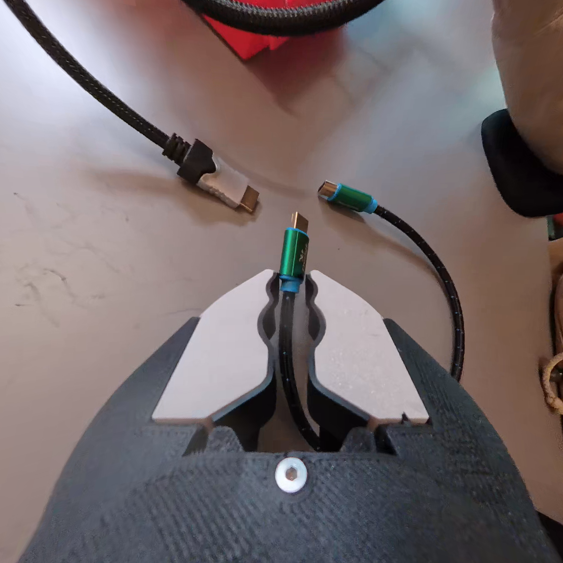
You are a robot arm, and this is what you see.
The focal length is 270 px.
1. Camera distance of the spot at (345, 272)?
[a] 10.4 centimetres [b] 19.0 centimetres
[b] 19.0 centimetres
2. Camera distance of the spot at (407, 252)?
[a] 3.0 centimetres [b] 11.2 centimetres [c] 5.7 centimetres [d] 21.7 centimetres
[d] 21.7 centimetres
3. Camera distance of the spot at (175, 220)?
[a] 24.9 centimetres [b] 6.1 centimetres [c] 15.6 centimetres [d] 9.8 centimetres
[c] 15.6 centimetres
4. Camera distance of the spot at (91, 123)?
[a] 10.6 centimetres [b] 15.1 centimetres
[b] 15.1 centimetres
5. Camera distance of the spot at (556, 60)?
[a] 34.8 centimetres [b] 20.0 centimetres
[b] 20.0 centimetres
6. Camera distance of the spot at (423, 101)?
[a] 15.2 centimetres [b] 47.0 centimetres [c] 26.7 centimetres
[c] 26.7 centimetres
